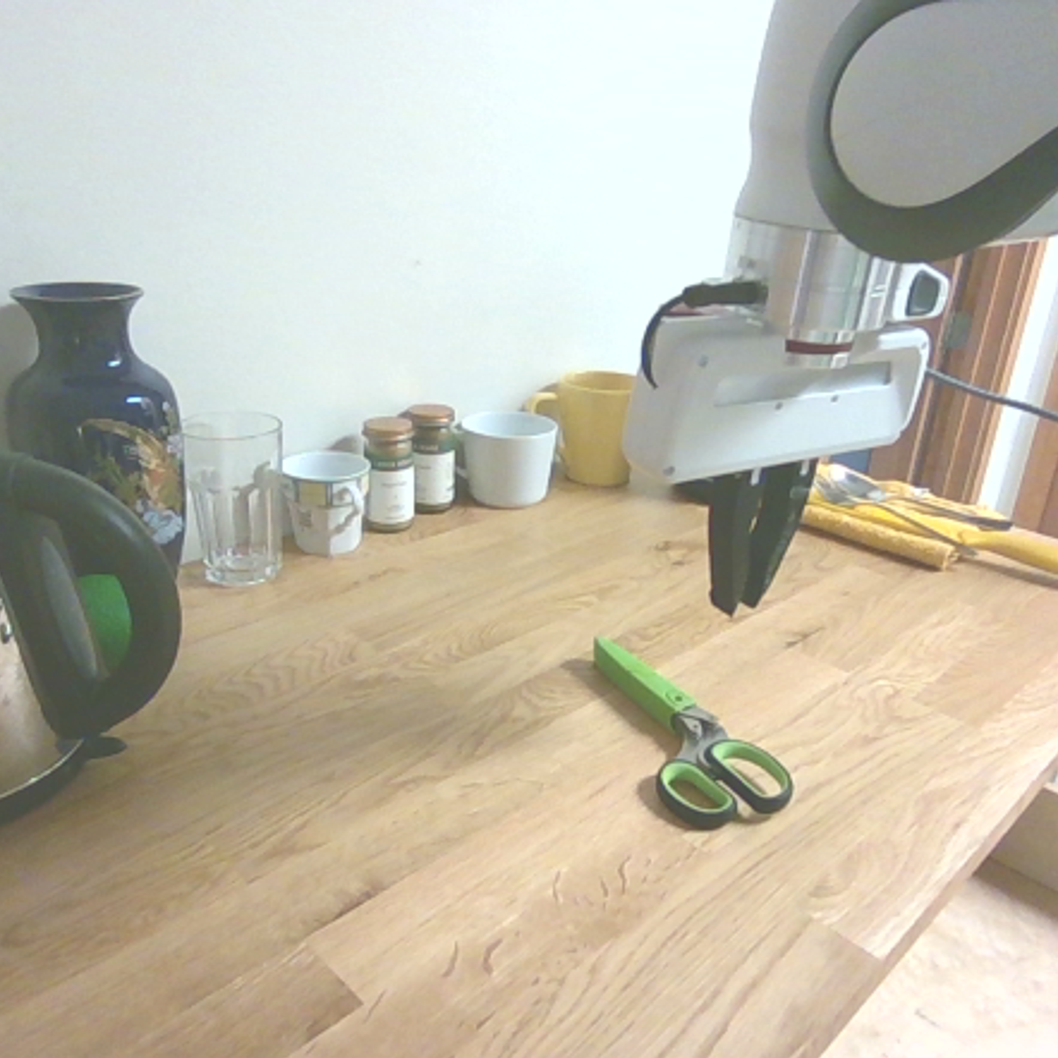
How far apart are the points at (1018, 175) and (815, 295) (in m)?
0.144
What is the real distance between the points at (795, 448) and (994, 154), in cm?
21.8
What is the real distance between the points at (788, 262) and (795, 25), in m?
0.102
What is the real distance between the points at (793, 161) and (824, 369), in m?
0.113
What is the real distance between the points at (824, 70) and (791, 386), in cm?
17.3
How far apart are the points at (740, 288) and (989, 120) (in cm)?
16.5
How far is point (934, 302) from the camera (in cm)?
50.7
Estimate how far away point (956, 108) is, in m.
0.312
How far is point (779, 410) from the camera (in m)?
0.498
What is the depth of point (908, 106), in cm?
31.9
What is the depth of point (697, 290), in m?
0.453
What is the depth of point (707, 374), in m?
0.459
